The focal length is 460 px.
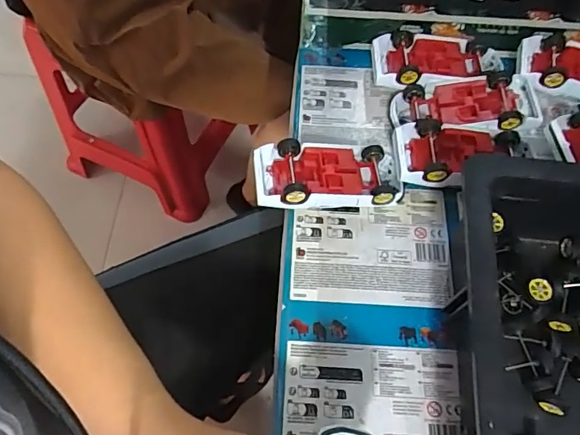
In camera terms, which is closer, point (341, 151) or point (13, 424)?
point (13, 424)

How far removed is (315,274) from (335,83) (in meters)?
0.21

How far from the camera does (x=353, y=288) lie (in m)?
0.37

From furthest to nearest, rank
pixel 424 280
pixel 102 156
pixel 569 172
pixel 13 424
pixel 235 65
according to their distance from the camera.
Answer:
pixel 102 156
pixel 235 65
pixel 424 280
pixel 569 172
pixel 13 424

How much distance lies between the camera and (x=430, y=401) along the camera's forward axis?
0.34 meters

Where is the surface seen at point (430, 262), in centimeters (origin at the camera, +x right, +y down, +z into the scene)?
(11.9, 3.8, 38.4)

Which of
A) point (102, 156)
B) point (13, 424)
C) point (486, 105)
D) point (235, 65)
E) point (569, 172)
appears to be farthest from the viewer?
point (102, 156)

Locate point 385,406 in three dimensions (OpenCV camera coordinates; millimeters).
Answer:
(70, 139, 334)

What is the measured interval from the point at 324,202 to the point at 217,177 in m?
0.84

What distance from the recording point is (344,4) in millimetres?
522

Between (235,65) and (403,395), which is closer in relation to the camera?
(403,395)

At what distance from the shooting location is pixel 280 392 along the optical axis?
0.34 metres

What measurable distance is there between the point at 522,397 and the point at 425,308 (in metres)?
0.09

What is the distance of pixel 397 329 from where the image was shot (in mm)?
360

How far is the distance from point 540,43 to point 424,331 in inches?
12.78

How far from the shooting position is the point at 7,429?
0.27m

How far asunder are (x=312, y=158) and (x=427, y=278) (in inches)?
5.48

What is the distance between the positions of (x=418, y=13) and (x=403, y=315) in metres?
0.35

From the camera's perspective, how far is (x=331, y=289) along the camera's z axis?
0.37 metres

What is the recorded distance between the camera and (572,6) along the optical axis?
1.644 ft

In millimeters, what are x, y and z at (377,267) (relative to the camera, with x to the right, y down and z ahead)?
(73, 42, 381)

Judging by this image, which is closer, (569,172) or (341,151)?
(569,172)

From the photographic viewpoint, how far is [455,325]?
1.183 feet
